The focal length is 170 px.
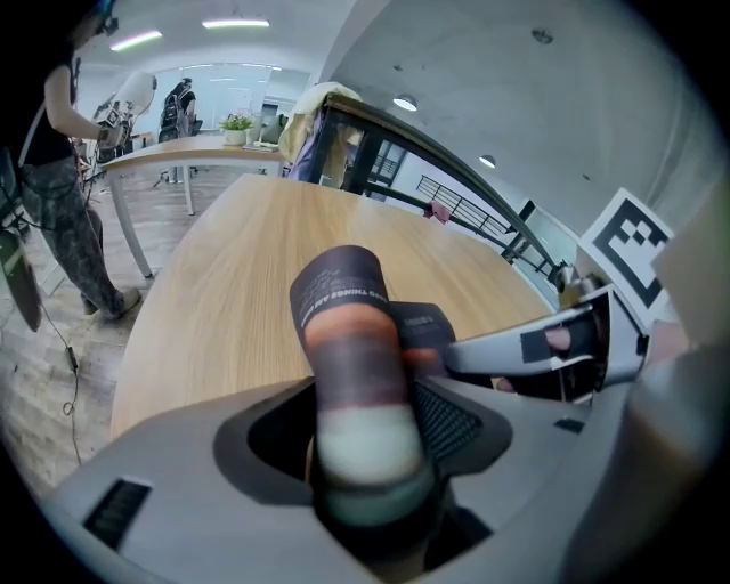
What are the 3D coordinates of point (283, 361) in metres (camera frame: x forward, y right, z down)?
(0.103, -0.055, 0.046)

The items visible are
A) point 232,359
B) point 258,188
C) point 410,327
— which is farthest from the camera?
point 258,188

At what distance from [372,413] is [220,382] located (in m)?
0.09

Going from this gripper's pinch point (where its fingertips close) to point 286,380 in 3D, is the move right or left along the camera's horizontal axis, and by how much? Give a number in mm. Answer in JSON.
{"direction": "left", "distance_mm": 58}

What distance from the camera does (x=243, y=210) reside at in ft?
0.68

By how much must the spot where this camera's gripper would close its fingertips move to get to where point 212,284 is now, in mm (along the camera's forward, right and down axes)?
(6, -137, -60)

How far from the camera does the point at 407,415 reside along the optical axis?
2.84 inches

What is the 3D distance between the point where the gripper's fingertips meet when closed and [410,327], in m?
0.05

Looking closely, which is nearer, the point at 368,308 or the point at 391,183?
the point at 368,308

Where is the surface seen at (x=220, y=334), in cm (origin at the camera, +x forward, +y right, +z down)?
(9.5, -10.0, 2.9)

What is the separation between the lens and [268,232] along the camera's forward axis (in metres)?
0.19

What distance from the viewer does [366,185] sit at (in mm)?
554

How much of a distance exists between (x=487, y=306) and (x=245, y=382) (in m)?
0.36

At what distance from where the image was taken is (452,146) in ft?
14.09

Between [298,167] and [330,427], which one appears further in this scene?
[298,167]

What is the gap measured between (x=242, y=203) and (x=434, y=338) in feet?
1.06

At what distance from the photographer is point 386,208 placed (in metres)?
0.47

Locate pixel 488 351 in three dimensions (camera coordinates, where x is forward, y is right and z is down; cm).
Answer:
(9.7, 8.2, 4.0)

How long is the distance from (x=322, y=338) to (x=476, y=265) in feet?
1.62

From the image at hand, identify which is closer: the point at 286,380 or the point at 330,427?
the point at 330,427

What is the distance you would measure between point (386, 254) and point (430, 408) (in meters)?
0.22

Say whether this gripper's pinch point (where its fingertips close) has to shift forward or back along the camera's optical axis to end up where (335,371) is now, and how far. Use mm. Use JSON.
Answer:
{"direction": "back", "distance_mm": 31}

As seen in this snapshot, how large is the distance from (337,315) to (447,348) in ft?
0.29

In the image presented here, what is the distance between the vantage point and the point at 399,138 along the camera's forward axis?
17.38 inches

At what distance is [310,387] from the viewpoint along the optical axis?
0.08 metres

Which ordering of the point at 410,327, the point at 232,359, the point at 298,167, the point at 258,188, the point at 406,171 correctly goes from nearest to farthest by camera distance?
the point at 232,359, the point at 410,327, the point at 258,188, the point at 298,167, the point at 406,171

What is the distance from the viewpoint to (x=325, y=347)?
0.09m
